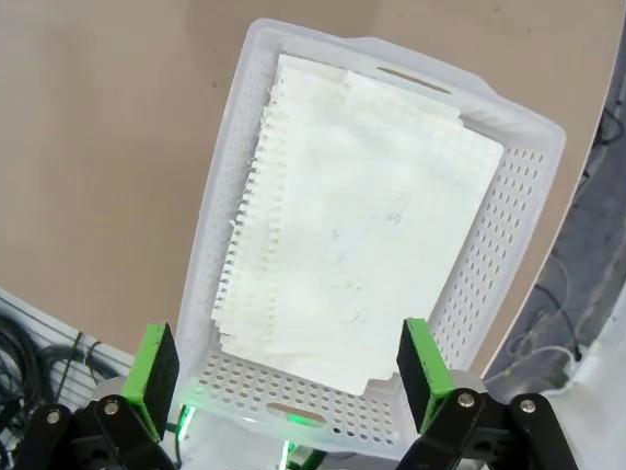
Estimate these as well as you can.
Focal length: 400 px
### How far away does the white perforated plastic basket at [225, 167] sit from the point where this was shot?
Options: 10.0 inches | 5.1 inches
10.0 inches

### How far away does the surface at [545, 142] sit from the point where this was shot?
Options: 9.2 inches | 5.0 inches
9.2 inches

### How far away does the surface at [20, 302] sit from the point where this was shot?
Options: 20.9 inches | 41.2 inches
20.9 inches

